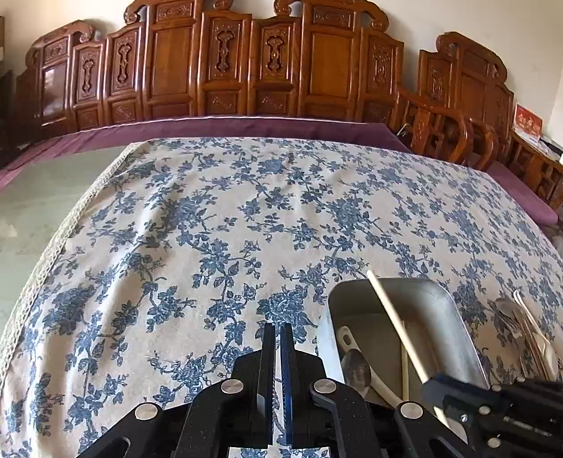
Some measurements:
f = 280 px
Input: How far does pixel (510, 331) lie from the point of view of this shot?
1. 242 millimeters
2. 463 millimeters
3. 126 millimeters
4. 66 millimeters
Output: 1.
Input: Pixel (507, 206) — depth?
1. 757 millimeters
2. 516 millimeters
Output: 2.
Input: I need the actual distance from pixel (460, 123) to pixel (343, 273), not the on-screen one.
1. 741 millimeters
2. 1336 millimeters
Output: 1.
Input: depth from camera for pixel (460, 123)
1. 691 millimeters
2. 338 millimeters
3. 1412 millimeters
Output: 1.
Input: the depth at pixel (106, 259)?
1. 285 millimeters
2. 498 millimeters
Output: 1.
